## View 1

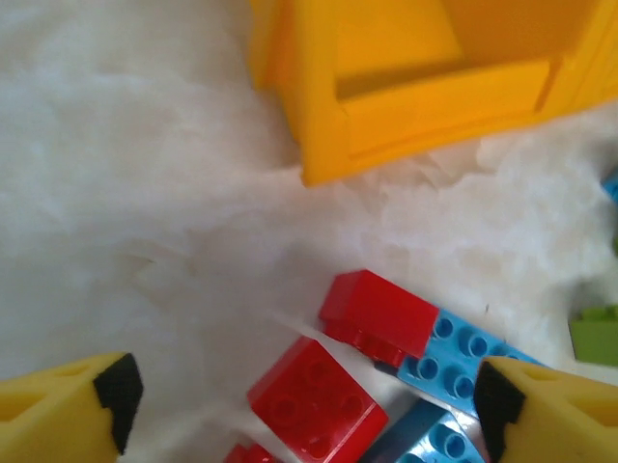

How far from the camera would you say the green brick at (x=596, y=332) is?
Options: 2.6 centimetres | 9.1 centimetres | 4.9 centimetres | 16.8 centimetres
16.8 centimetres
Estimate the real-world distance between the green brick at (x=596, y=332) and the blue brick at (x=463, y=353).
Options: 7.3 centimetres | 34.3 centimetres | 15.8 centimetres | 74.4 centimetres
7.3 centimetres
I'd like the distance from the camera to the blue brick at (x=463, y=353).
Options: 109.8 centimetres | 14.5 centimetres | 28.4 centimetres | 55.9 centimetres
14.5 centimetres
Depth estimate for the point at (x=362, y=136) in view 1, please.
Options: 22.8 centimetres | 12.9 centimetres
12.9 centimetres
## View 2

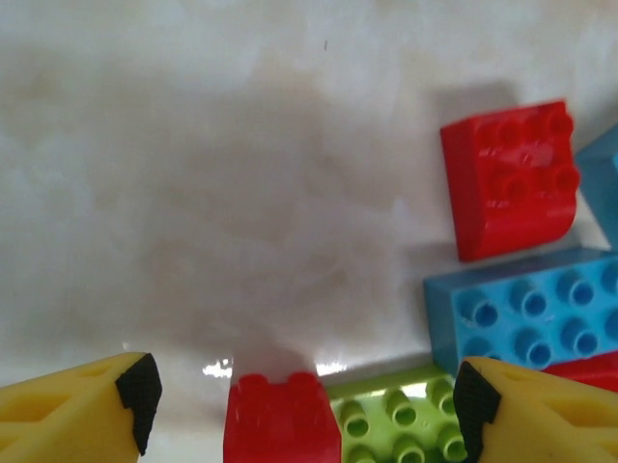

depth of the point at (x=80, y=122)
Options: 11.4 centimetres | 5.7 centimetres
11.4 centimetres
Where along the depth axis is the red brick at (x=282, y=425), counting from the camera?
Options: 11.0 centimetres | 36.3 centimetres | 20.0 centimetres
11.0 centimetres
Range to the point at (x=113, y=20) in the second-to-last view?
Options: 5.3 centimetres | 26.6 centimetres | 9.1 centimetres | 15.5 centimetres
15.5 centimetres
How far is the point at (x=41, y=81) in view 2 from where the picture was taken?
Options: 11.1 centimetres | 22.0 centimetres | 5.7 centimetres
11.1 centimetres
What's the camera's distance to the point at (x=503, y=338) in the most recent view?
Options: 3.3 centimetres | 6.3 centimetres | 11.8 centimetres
11.8 centimetres
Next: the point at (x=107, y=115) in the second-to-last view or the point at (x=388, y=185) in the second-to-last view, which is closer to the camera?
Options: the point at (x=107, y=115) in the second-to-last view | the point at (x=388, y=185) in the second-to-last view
the point at (x=107, y=115) in the second-to-last view
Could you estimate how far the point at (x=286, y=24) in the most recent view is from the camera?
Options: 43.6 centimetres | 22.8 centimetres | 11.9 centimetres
11.9 centimetres
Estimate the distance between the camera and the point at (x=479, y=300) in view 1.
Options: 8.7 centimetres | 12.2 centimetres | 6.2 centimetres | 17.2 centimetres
17.2 centimetres
